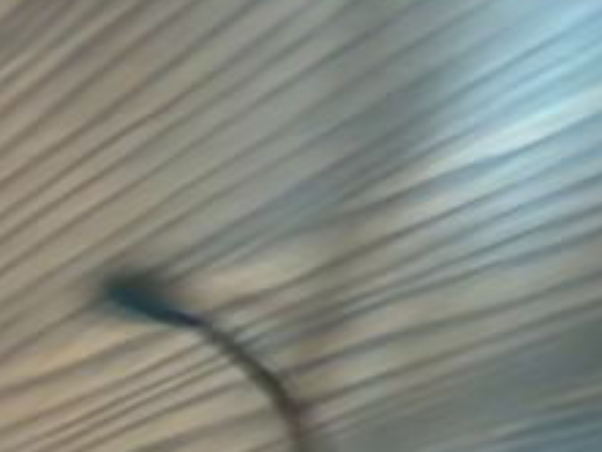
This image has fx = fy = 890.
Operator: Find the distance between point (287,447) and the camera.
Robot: About 9.7 inches from the camera.
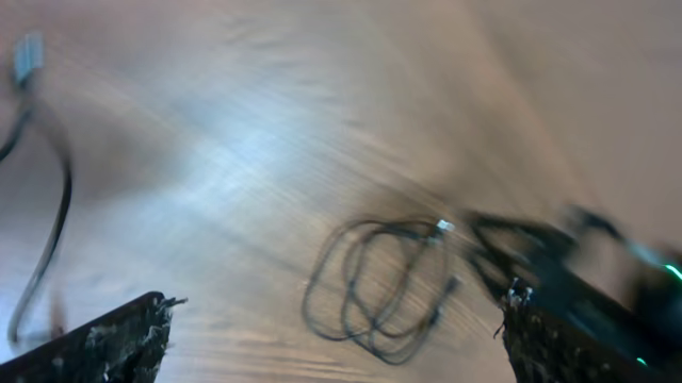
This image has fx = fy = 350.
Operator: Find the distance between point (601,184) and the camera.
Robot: About 29.5 inches from the camera.
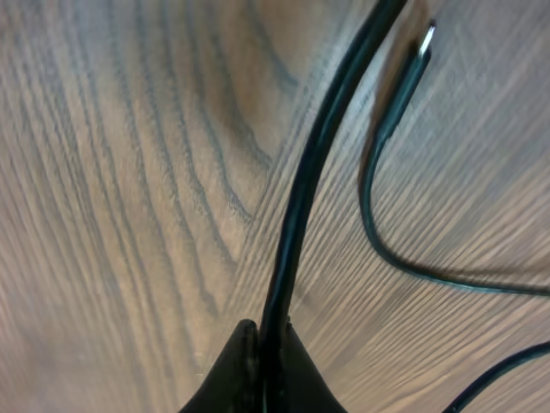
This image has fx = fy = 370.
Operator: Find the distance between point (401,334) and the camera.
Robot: About 8.6 inches from the camera.
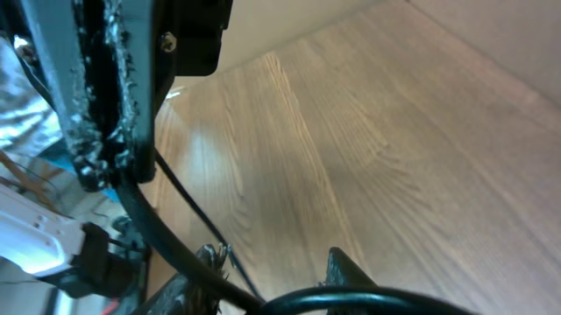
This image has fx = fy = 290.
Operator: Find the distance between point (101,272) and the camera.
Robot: About 16.0 inches from the camera.
